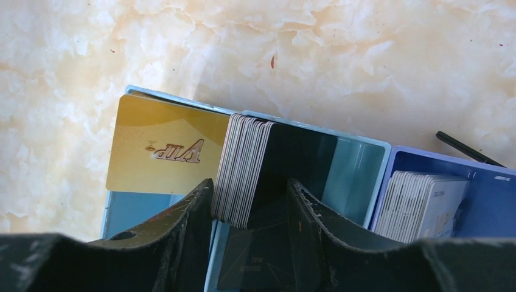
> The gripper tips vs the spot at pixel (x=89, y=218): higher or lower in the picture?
The gripper tips are higher in the picture.
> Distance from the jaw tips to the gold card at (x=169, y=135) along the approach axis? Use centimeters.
2.5 centimeters from the fingertips.
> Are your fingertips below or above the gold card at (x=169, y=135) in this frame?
In the frame, the fingertips are below the gold card at (x=169, y=135).
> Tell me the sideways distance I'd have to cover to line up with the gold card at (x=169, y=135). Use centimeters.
Best guess: 4.8 centimeters to the left.
